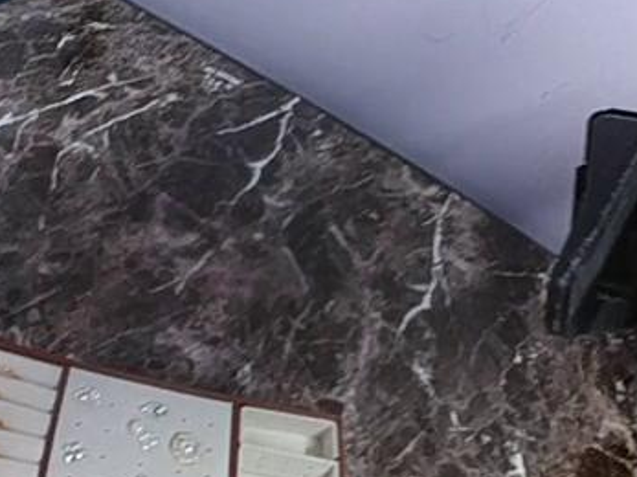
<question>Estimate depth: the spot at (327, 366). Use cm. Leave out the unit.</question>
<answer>39.3</answer>
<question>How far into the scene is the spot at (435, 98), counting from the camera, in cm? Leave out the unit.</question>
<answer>62.2</answer>
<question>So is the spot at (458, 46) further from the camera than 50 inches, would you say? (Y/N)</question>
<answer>N</answer>
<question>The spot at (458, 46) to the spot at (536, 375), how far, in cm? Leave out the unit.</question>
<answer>32.3</answer>
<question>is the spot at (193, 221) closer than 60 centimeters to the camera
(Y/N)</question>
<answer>Y</answer>
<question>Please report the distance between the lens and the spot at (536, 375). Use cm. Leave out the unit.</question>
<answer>45.4</answer>
